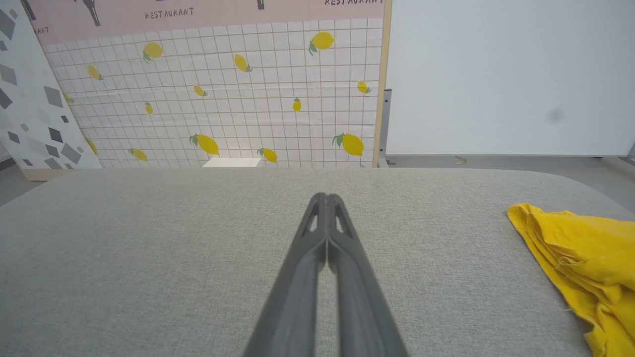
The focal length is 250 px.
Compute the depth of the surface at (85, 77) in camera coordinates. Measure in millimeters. Roughly 913 mm
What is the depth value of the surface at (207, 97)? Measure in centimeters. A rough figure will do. Roughly 91 cm
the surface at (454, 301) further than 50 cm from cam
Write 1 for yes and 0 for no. 0
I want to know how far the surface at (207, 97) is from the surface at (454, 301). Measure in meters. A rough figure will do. Roughly 0.97 m
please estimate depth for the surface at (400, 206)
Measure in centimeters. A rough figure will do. Roughly 34 cm
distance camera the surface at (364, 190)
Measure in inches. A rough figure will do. Roughly 15 in
